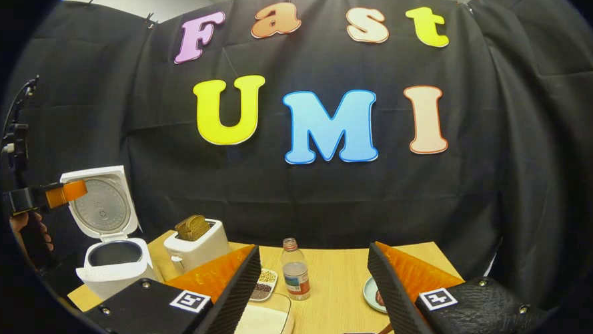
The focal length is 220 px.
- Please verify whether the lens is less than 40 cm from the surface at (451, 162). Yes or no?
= No.
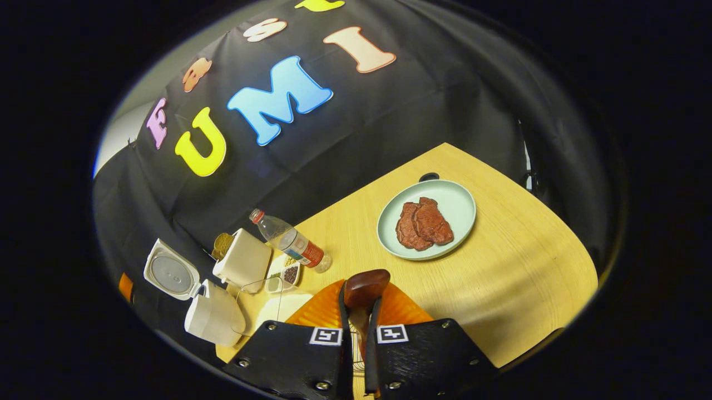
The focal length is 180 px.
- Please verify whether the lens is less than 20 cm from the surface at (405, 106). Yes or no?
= No.
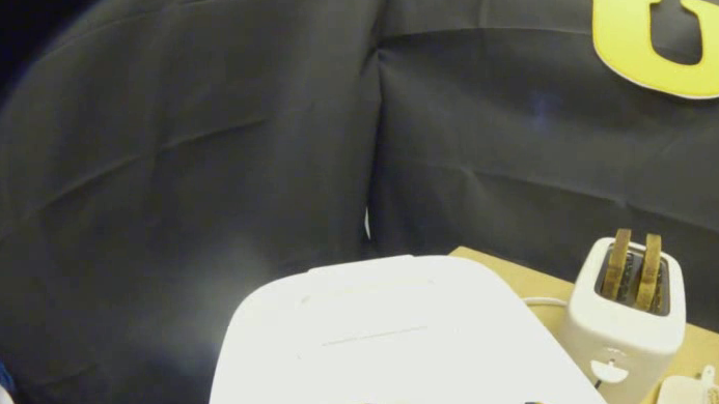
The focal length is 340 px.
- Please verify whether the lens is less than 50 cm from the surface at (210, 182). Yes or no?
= No.
